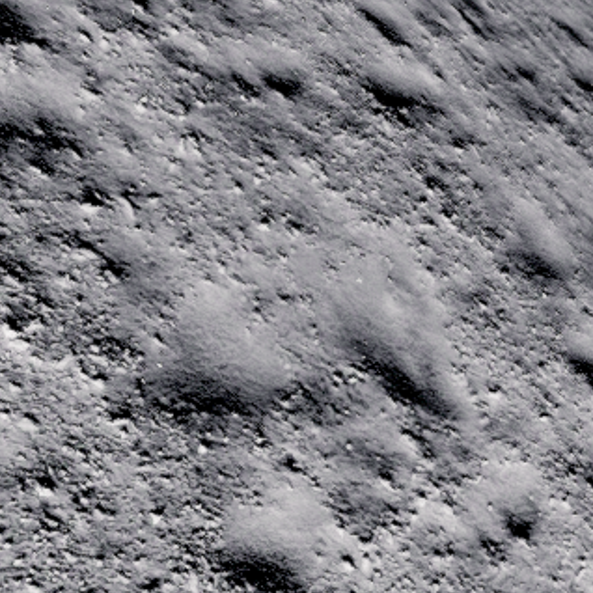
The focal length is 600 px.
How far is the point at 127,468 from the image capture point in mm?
3118

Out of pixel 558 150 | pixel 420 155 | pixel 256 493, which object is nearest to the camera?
pixel 256 493

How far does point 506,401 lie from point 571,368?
110cm

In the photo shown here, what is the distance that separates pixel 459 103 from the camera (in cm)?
704

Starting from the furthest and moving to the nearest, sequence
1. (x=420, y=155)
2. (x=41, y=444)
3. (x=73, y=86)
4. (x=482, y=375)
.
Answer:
(x=420, y=155) > (x=482, y=375) > (x=73, y=86) > (x=41, y=444)

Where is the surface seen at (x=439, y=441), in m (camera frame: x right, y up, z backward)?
(1.05, -1.12, -4.56)

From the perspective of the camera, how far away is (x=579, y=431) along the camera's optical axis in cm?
553

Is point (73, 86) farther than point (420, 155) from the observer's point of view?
No

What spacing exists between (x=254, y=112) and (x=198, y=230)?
1.42m

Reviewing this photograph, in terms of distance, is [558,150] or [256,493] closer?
[256,493]

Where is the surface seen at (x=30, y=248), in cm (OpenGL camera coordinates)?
(-158, 27, -343)

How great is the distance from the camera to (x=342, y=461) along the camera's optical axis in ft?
13.1

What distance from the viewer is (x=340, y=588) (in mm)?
3522

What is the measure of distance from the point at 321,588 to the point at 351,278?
2.35 m

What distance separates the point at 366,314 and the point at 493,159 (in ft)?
9.88

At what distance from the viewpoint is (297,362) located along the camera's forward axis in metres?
4.15

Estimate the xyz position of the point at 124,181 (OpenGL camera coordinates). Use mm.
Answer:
(-1178, 746, -4056)

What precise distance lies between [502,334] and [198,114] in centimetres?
320

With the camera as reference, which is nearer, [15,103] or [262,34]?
[15,103]

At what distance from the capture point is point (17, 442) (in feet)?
9.36

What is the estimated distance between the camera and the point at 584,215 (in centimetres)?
740

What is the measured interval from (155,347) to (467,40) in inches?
238

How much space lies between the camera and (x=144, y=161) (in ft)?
13.9
